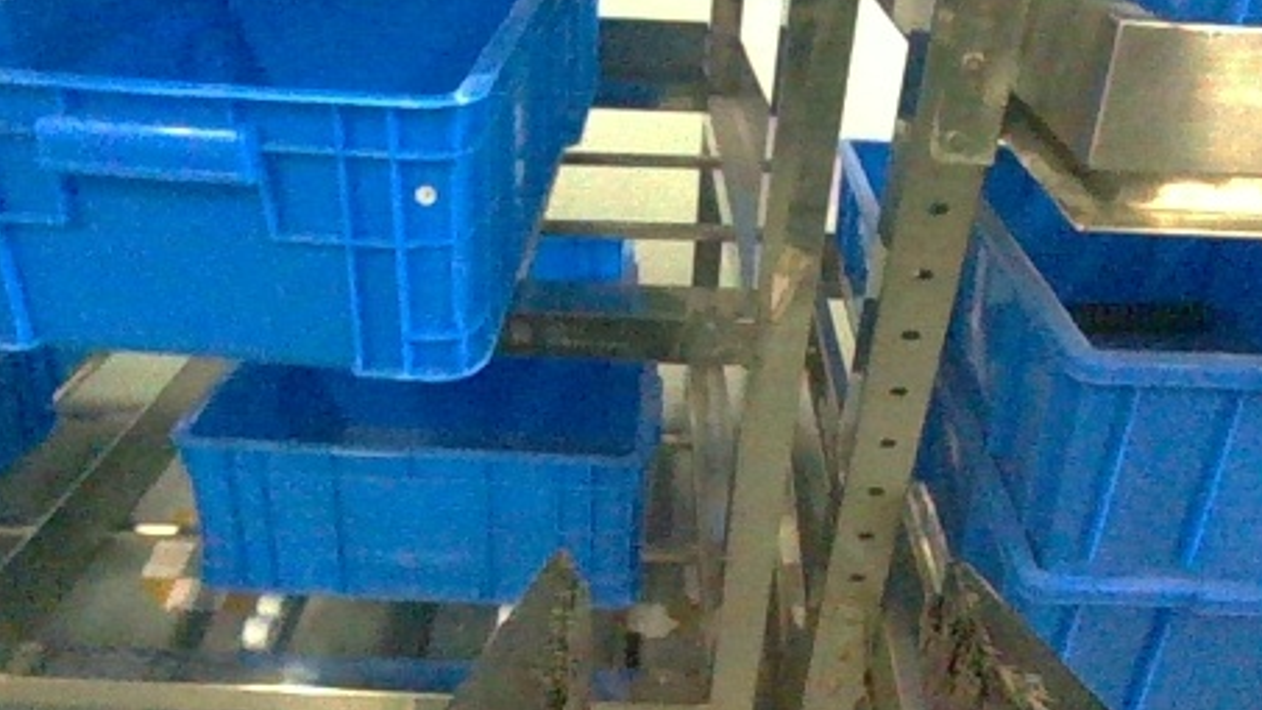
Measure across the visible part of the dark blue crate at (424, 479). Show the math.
Real span ≈ 40.7 cm
Opposite edges: (189, 474), (643, 484)
Span in pixels = sqrt((643 - 189)^2 + (484 - 474)^2) = 454 px
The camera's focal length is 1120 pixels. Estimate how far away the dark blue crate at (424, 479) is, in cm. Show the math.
Distance from the camera = focal length * real span / span in pixels = 1120 * 40.7 / 454 = 100.4 cm
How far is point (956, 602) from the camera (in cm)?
9.2
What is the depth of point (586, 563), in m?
1.039
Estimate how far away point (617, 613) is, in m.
1.245
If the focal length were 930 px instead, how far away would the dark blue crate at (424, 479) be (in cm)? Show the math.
Distance from the camera = focal length * real span / span in pixels = 930 * 40.7 / 454 = 83.4 cm
